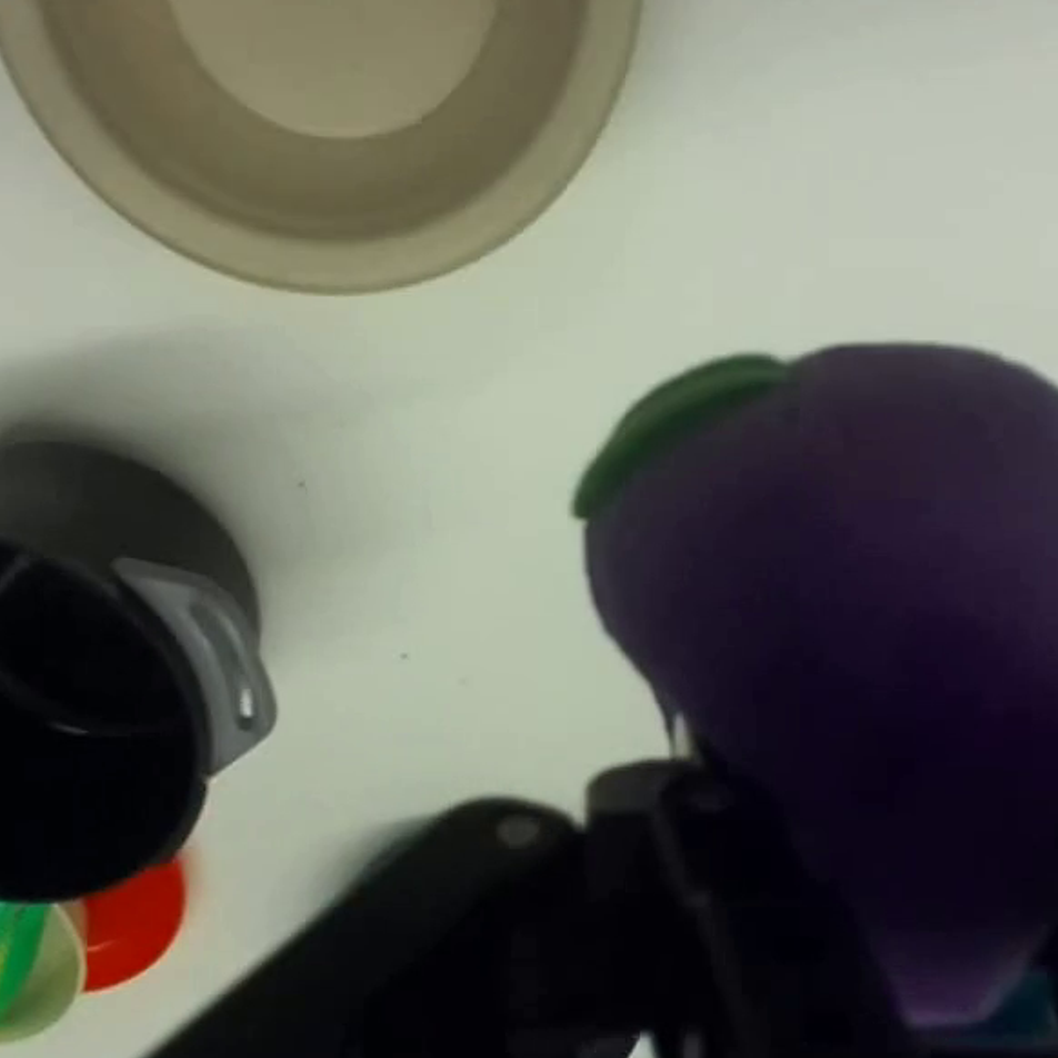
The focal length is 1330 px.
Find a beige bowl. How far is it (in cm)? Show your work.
Location: (320, 84)
Edge pixels: (28, 105), (611, 105)
Apparent size = 611 − 28 = 583 px
Real size ≈ 14.3 cm
Distance = focal length × real size / apparent size = 1330 × 14.3 / 583 = 32.6 cm
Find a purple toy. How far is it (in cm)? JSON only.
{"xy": [886, 578], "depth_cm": 13.4}
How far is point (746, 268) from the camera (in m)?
0.38
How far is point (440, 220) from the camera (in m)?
0.34
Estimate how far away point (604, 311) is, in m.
0.39
